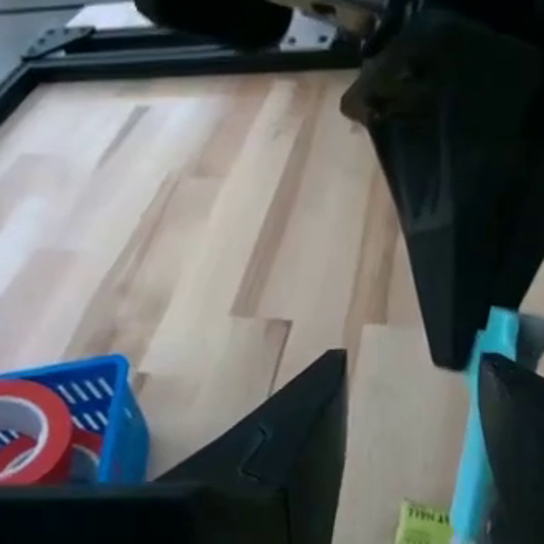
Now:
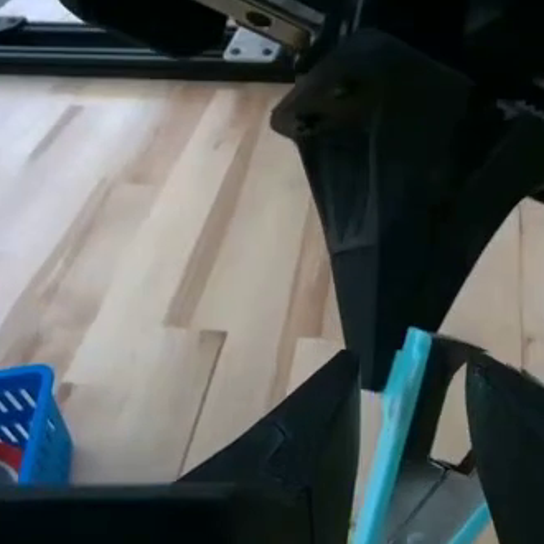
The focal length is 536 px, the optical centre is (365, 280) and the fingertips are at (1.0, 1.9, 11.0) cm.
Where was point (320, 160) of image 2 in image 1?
[392, 143]
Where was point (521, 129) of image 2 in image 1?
out of view
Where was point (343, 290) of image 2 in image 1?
[420, 273]
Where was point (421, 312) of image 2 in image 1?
[499, 291]
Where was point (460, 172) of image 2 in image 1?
[537, 145]
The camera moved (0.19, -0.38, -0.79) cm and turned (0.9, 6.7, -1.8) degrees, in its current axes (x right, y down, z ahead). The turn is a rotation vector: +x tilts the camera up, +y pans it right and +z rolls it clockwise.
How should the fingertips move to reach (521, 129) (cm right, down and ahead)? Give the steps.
In image 1: out of view, so can't triangulate
Depth by eye ≈ 12.7 cm
Right of the camera = (x - centre x) × depth / focal length = (521 - 365) × 12.7 / 536 = 3.7 cm
Down from the camera = (y - centre y) × depth / focal length = (129 - 280) × 12.7 / 536 = -3.6 cm
Offset = (right, down, depth) - fingertips = (3.7, -3.6, 12.7) - (1.0, 1.9, 11.0) = (2.7, -5.5, 1.7) cm
If I closed now, would that point be between the fingertips? no
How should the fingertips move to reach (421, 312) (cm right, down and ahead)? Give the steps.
In image 1: (499, 291)
Lens distortion: small
Corrected for the turn = (499, 291) rotated by (-0.9, -6.7, 1.8) degrees = (434, 302)
Parallax in x = 434 - 421 = 13 px
Pixels from centre = 434 - 365 = 69 px
Depth = (focal length × move right - pixels from centre × move ahead) / parallax = (536 × 0.19 - 69 × (-0.79)) / 13 = (101.84 - (-54.51)) / 13 = 156.35 / 13 = 12.0 cm
Right of the camera = (x - centre x) × depth / focal length = (421 - 365) × 12.0 / 536 = 1.3 cm
Down from the camera = (y - centre y) × depth / focal length = (312 - 280) × 12.0 / 536 = 0.7 cm
Offset = (right, down, depth) - fingertips = (1.3, 0.7, 12.0) - (1.0, 1.9, 11.0) = (0.3, -1.2, 1.0) cm
If I closed now, would that point be between the fingertips? maybe
